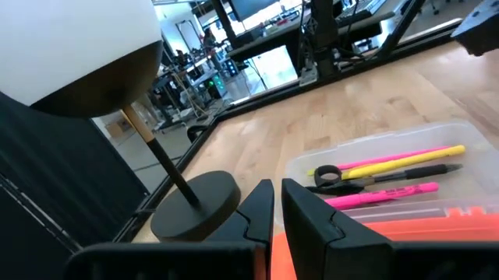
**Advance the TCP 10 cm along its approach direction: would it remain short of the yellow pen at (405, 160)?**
Yes

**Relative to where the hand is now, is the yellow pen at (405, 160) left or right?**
right

